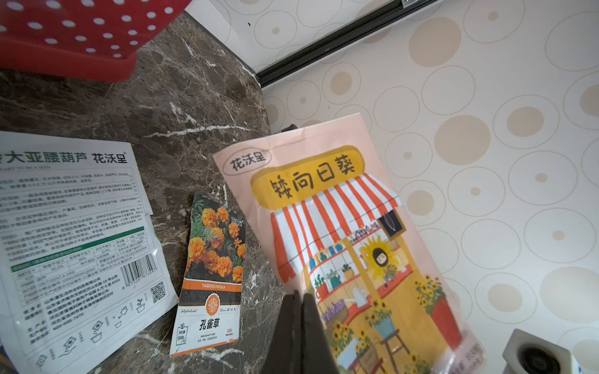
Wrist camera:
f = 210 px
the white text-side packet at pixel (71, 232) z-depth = 16.5 cm
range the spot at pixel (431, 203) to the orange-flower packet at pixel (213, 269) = 49.1 cm
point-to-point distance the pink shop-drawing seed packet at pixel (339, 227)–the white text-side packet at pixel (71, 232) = 20.7 cm
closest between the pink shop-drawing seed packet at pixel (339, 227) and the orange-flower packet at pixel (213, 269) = The pink shop-drawing seed packet
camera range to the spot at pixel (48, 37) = 14.4 cm
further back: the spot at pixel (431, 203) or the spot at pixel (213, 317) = The spot at pixel (431, 203)
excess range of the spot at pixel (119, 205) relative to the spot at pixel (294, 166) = 7.7 cm
